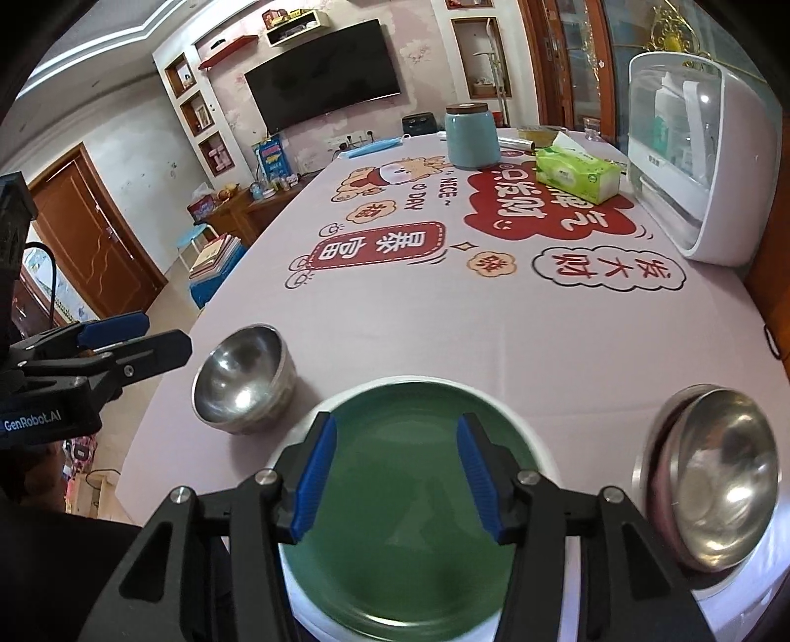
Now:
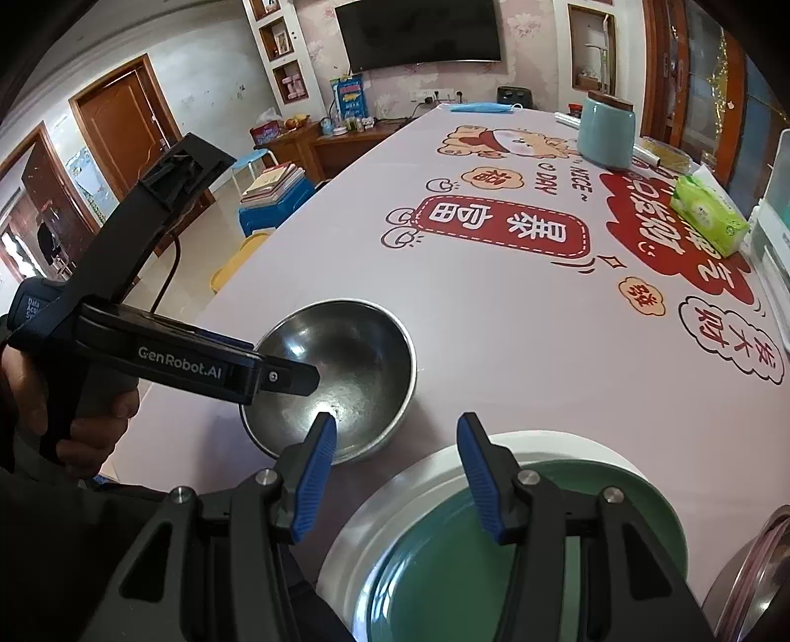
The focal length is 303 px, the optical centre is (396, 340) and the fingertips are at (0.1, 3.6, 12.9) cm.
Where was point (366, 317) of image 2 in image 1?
[257, 334]
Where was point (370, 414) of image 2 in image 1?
[267, 392]
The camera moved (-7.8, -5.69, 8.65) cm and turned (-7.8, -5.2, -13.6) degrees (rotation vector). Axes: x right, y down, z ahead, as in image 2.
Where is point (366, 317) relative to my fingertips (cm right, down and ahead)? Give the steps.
In image 1: (257, 334)
Lens distortion: too large to triangulate
Estimated depth ≈ 19.1 cm
Right of the camera = (x − centre x) × depth ÷ focal length = (366 − 396) × 19.1 ÷ 303 = -1.9 cm
Down from the camera = (y − centre y) × depth ÷ focal length = (317 − 340) × 19.1 ÷ 303 = -1.4 cm
From the fingertips = (right, down, depth) − fingertips = (-1.9, -1.4, 19.1) − (0.1, 3.6, 12.9) = (-2.0, -5.0, 6.2) cm
Between the fingers? no
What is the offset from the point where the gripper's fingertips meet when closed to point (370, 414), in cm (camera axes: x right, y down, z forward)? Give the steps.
In image 1: (267, 392)
Lens distortion: small
Without the rotation = (267, 392) rotated by (7.8, 5.2, 13.6) degrees = (296, 322)
Shift in y = 322 − 414 = -92 px
Pixels from centre = 322 − 340 = -18 px
Depth = (focal length × move down − pixels from centre × move ahead) ÷ shift = (303 × (-5.69) − (-18) × 8.65) ÷ (-92) = (-1724.07 − (-155.7)) ÷ (-92) = -1568.37 ÷ (-92) = 17.0 cm
Right of the camera = (x − centre x) × depth ÷ focal length = (370 − 396) × 17.0 ÷ 303 = -1.5 cm
Down from the camera = (y − centre y) × depth ÷ focal length = (414 − 340) × 17.0 ÷ 303 = 4.2 cm
From the fingertips = (right, down, depth) − fingertips = (-1.5, 4.2, 17.0) − (0.1, 3.6, 12.9) = (-1.6, 0.6, 4.1) cm
Between the fingers? no
